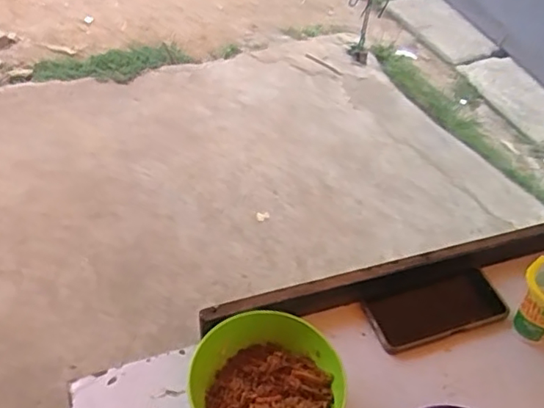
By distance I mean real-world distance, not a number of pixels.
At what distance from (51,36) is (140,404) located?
96.50 inches

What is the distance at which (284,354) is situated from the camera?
0.619 meters

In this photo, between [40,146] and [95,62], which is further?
[95,62]

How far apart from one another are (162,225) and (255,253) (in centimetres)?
29.3

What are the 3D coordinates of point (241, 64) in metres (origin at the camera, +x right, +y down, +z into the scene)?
(-0.130, -0.598, 2.525)

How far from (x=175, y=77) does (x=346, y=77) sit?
71.5 cm

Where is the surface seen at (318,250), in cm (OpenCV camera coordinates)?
(14.7, 14.9, 187.8)

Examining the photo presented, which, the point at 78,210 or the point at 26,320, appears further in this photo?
the point at 78,210

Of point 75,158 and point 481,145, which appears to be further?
point 481,145

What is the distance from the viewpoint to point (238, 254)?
1733mm

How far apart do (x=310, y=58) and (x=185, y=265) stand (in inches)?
47.67

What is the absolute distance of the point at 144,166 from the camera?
192.4 cm

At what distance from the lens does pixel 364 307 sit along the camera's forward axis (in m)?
0.726

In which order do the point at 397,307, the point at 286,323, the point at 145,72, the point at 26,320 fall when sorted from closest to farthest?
the point at 286,323 < the point at 397,307 < the point at 26,320 < the point at 145,72

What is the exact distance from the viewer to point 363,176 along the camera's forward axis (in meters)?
2.047

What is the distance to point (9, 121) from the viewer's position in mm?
2086

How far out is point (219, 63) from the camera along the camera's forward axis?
244.9 centimetres

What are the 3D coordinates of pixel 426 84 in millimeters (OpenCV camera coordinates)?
(727, -561, 2778)

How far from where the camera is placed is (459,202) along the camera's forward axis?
2.086m

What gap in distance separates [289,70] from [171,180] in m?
0.872

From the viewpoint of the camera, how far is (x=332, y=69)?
2.487 metres

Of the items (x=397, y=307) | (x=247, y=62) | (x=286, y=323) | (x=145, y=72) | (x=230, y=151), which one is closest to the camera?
(x=286, y=323)

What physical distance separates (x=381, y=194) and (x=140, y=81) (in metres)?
1.032
